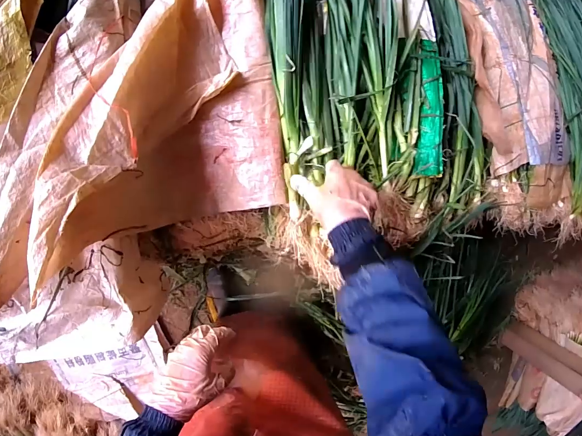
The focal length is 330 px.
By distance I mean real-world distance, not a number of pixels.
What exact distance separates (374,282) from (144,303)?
371 mm

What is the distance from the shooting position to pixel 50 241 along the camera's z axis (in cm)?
29.5

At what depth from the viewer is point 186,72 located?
0.483m

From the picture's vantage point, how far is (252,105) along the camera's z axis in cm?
51.1

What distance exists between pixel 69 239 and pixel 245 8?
46.0cm

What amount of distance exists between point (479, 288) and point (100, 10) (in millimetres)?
1190

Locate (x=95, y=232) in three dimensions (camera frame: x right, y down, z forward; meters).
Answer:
(-0.291, 0.025, 0.432)

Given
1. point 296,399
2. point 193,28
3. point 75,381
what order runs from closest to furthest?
1. point 193,28
2. point 296,399
3. point 75,381

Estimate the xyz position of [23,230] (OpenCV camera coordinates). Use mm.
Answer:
(-330, 20, 308)

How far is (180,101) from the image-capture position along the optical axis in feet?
1.604

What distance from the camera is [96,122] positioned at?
0.370 m

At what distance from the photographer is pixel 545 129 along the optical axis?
1.849 ft

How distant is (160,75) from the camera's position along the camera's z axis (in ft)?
1.472

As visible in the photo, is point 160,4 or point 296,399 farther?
point 296,399

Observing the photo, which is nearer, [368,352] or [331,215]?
[368,352]

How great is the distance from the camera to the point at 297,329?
36.79 inches

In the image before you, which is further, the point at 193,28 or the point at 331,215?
the point at 193,28

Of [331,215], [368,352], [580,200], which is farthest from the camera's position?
[580,200]

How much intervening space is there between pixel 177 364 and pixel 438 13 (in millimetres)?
767

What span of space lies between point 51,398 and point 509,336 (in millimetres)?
2132

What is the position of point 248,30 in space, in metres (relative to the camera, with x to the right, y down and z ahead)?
(-0.074, -0.317, 0.491)

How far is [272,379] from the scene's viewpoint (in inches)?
23.28

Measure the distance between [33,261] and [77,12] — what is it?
1.318 ft
